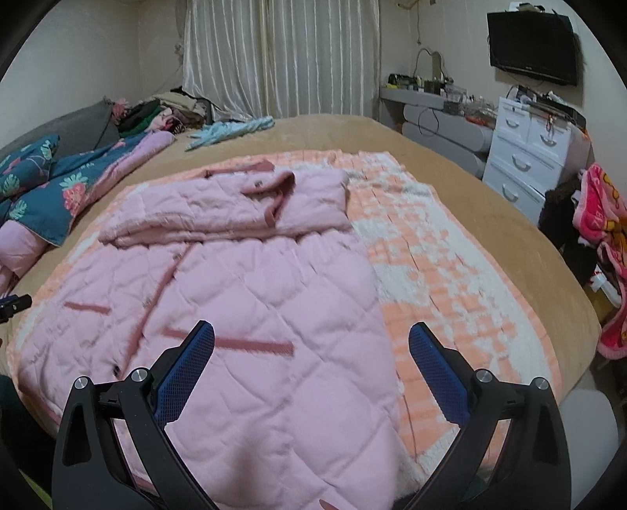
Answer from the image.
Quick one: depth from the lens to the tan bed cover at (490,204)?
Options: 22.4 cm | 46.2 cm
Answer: 46.2 cm
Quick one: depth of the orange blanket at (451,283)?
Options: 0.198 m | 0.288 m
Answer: 0.288 m
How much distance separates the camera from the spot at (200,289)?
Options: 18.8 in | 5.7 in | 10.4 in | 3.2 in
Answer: 10.4 in
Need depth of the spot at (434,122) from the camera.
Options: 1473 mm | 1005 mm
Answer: 1473 mm
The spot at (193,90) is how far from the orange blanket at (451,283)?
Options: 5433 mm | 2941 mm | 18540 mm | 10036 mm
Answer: 2941 mm
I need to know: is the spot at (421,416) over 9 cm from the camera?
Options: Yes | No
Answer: Yes
